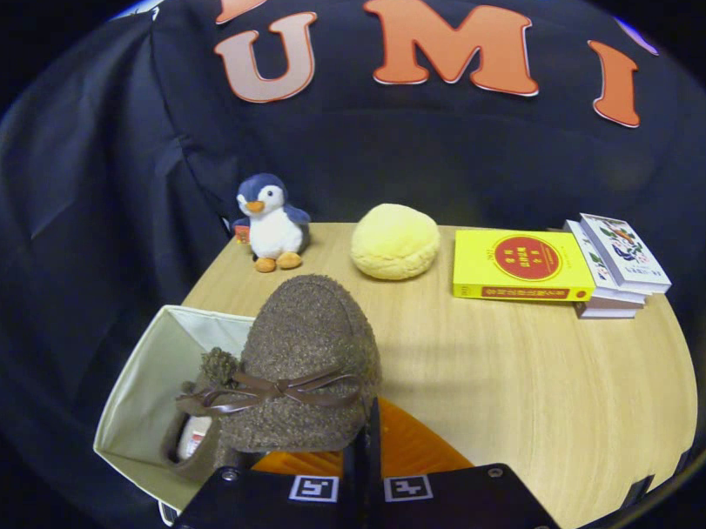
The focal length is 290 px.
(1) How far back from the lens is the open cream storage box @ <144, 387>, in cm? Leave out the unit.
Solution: 25.6
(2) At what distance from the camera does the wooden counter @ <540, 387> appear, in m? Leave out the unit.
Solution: 0.305
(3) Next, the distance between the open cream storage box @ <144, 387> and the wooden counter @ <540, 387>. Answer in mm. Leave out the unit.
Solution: 536
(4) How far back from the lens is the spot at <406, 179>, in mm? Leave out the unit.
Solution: 695
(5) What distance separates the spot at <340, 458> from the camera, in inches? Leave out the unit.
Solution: 3.1
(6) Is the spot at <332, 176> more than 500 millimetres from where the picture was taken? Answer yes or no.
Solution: yes
